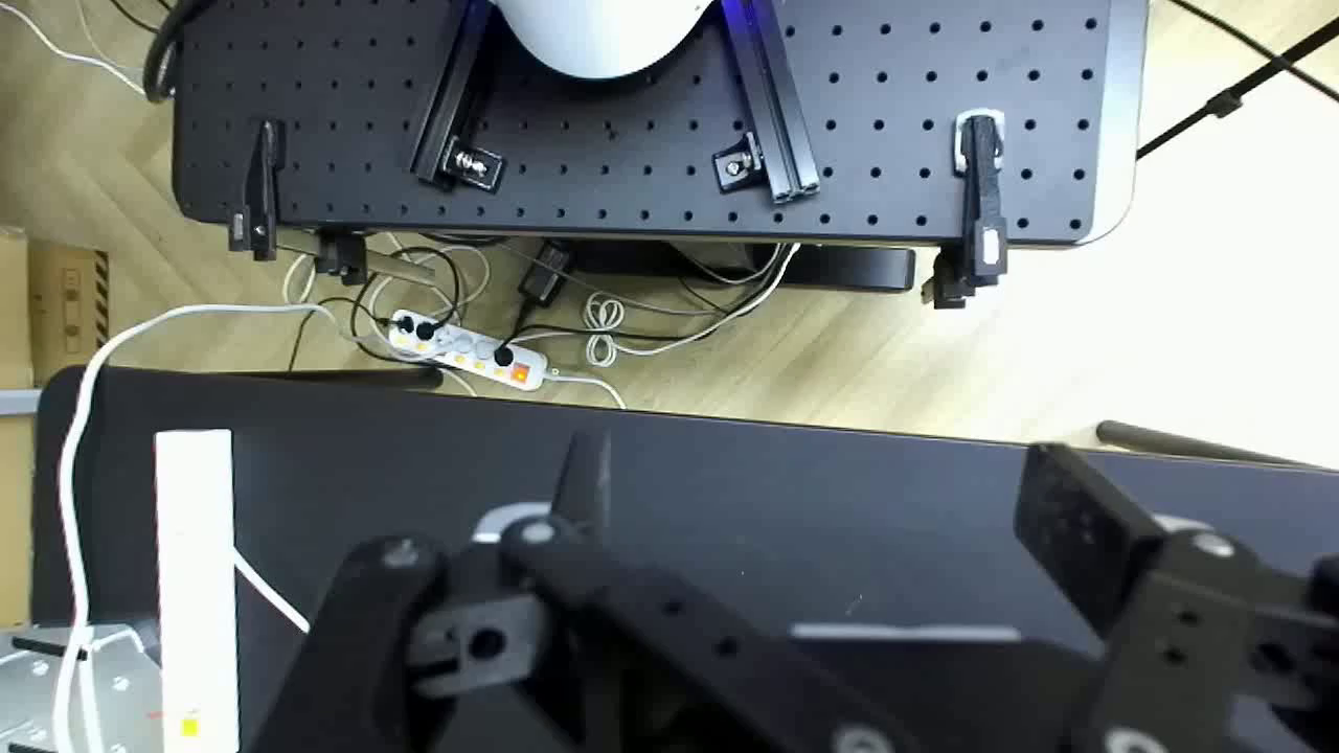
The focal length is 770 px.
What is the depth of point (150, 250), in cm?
213.0
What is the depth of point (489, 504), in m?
0.708
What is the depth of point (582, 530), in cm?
12.4
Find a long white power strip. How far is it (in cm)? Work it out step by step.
Pixel: (193, 453)
Opposite edges: (159, 593), (234, 591)
Size in pixels = √((234 - 159)² + (593 - 591)²) = 75 px
Actual size ≈ 7.1 cm
Depth = focal length × actual size / size in pixels = 770 × 7.1 / 75 = 72.9 cm
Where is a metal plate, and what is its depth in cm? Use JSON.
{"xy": [318, 64], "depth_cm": 59.5}
